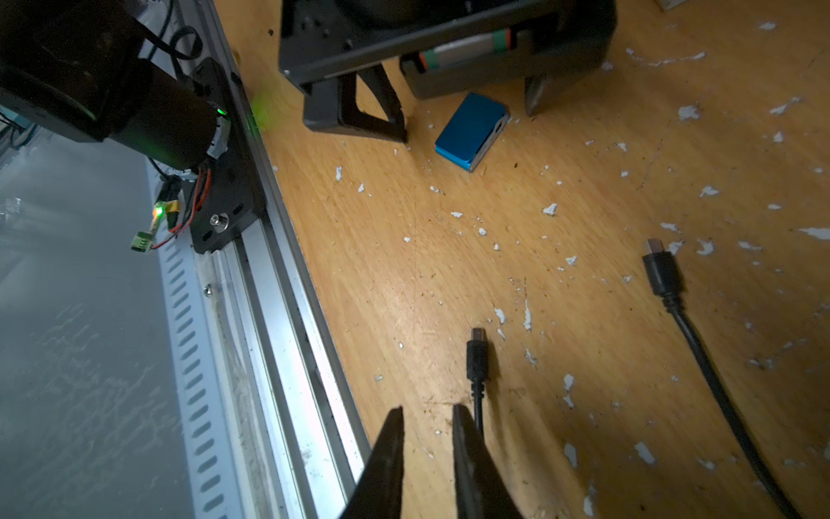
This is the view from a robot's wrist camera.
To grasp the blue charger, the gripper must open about 4 cm.
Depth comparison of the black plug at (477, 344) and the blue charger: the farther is the blue charger.
